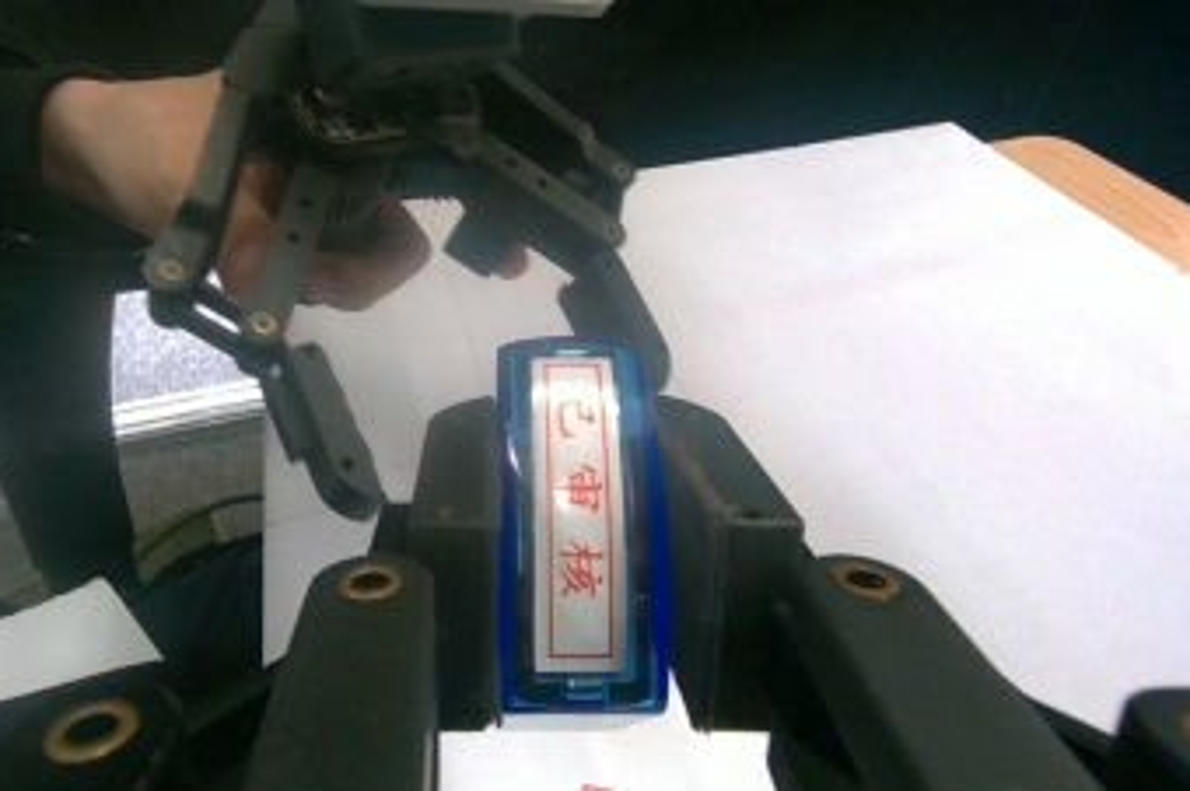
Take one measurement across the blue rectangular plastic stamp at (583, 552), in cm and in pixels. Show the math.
True size ≈ 4.6 cm
Endpoints: (581, 340), (585, 708)
Apparent size = √((585 - 581)² + (708 - 340)²) = 368 px
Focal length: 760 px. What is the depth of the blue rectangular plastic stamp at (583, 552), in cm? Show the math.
Distance from the camera = focal length · true size / apparent size = 760 · 4.6 / 368 = 9.5 cm
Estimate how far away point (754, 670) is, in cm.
7.8
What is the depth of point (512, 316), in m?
0.415
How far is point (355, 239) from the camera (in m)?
0.225
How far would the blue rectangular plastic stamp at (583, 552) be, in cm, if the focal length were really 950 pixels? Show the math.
Distance from the camera = focal length · true size / apparent size = 950 · 4.6 / 368 = 11.9 cm
